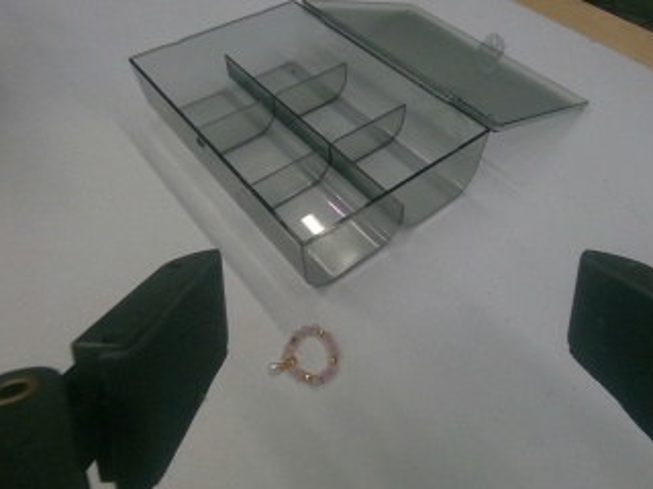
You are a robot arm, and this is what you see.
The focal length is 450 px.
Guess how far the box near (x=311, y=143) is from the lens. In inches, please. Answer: Depth: 10.8 inches.
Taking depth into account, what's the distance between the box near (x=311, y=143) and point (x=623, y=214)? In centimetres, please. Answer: Around 19.1 centimetres, point to point.
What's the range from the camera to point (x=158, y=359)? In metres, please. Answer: The camera is 0.067 metres from point (x=158, y=359).
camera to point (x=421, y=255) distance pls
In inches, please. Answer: Close to 9.4 inches.
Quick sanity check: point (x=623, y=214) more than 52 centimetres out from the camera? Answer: no
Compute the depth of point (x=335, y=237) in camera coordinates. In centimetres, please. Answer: Depth: 19.7 centimetres.
